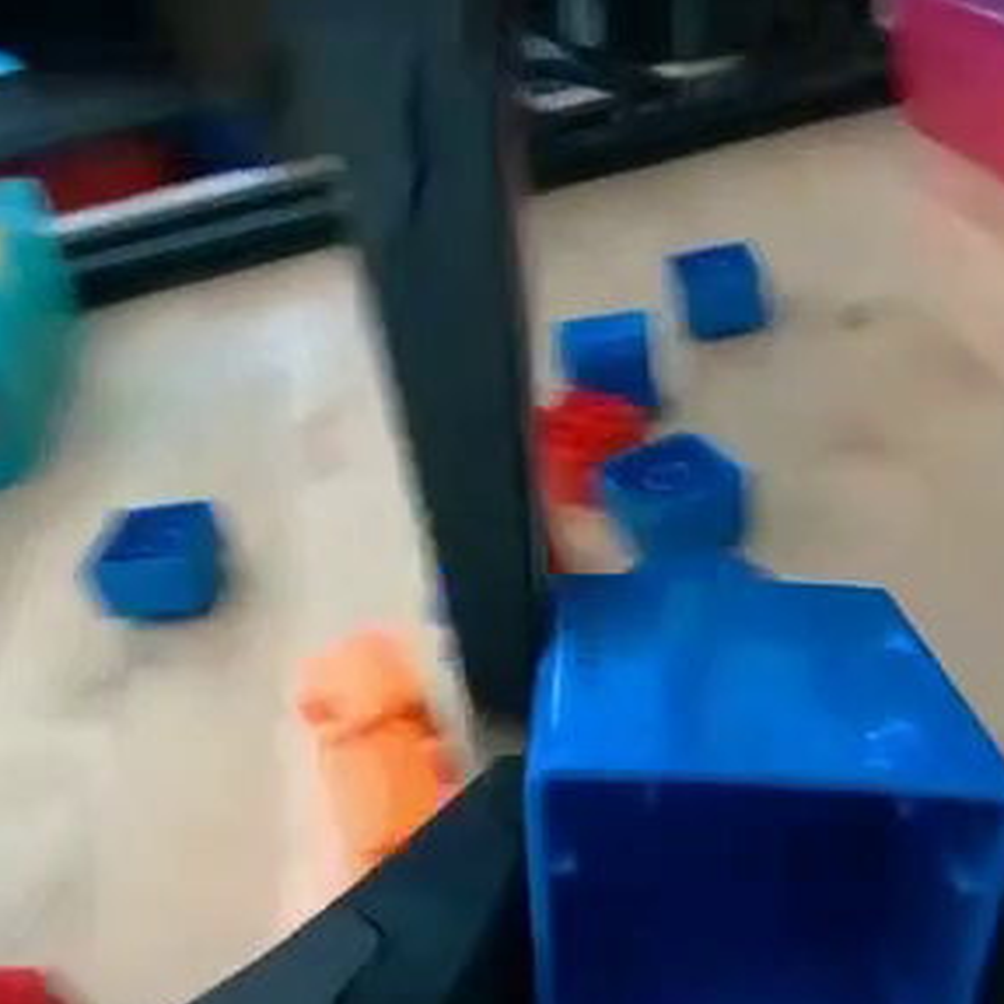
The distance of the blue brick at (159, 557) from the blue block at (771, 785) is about 296mm.
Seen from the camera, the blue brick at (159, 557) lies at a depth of 330mm.
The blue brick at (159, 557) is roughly 37mm across.
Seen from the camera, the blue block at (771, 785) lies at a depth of 72mm.
